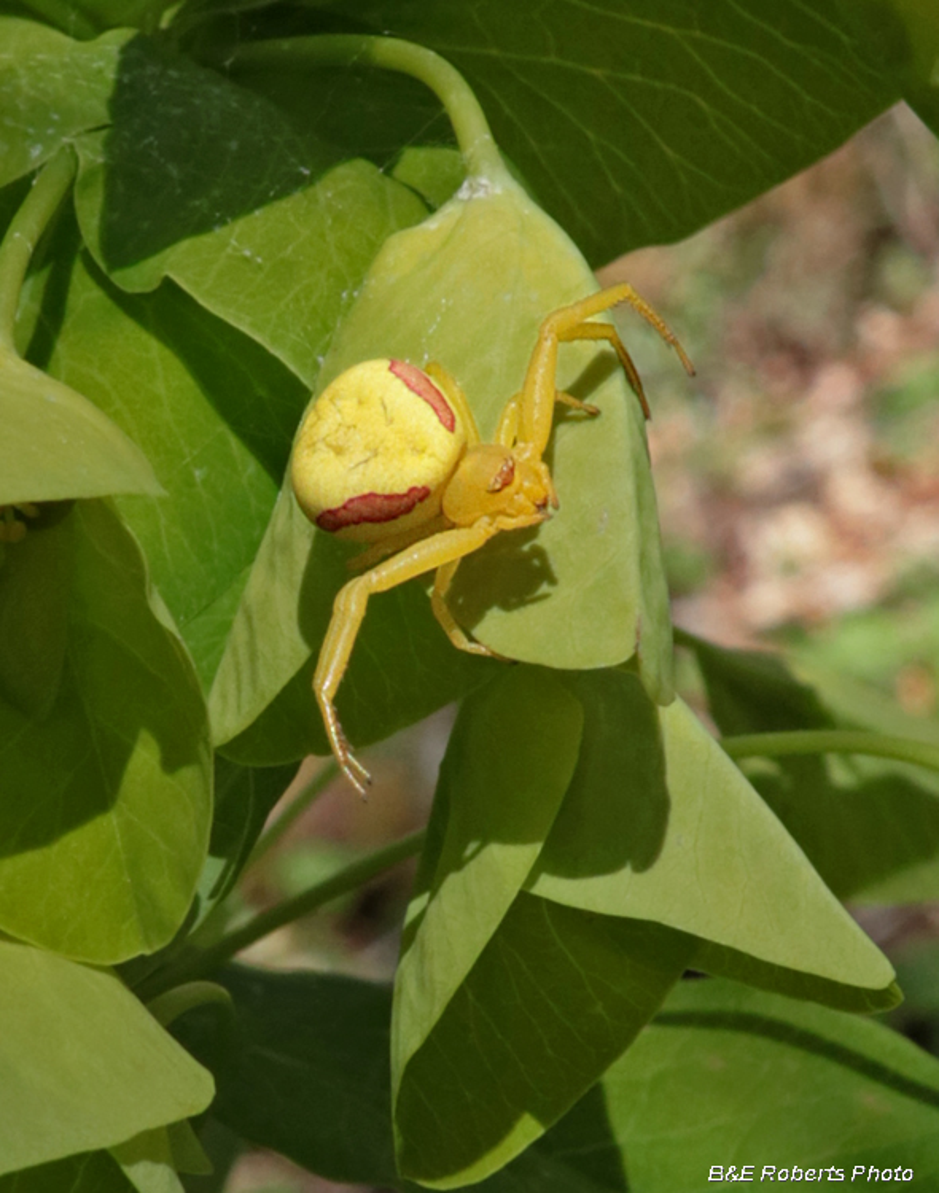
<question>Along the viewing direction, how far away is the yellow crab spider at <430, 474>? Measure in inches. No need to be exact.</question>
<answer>3 inches</answer>
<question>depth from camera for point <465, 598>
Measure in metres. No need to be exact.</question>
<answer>0.08 metres</answer>
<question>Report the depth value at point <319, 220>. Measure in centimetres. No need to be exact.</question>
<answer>9 centimetres</answer>
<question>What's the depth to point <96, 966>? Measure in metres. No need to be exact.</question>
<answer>0.09 metres</answer>
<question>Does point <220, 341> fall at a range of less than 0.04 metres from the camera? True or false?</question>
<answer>false</answer>
